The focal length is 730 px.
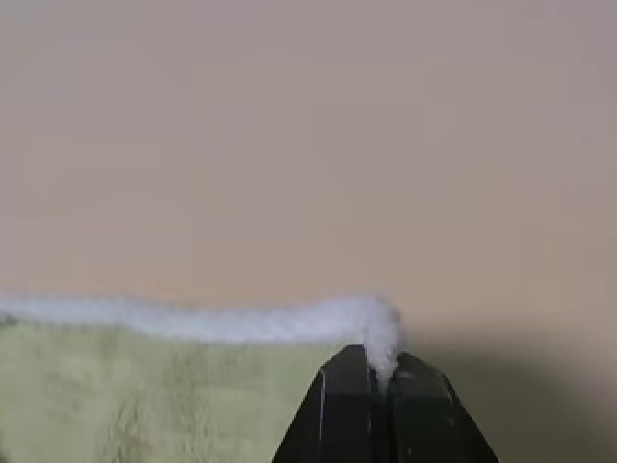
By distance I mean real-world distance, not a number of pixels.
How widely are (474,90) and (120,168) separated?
146 millimetres

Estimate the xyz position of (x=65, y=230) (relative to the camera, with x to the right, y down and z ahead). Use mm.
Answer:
(-98, 0, 290)

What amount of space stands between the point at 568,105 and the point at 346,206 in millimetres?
68

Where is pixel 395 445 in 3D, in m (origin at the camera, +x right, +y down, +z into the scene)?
(0.012, 0.029, 0.097)

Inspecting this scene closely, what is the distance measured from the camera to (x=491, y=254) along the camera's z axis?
18.7 centimetres

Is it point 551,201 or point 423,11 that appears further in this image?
point 423,11

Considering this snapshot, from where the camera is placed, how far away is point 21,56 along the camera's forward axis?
0.400m

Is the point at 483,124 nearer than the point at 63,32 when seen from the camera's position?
Yes

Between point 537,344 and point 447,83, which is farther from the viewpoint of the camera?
point 447,83

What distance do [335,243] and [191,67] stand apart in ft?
0.419

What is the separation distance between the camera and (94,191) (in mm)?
294

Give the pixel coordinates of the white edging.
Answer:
(373, 318)

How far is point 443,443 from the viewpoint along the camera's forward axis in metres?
0.095

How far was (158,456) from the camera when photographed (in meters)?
0.176

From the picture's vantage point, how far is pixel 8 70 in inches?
15.71

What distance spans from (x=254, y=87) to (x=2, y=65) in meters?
0.202

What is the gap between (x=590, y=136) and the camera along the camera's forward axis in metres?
0.192

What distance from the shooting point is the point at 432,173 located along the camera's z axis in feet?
0.694
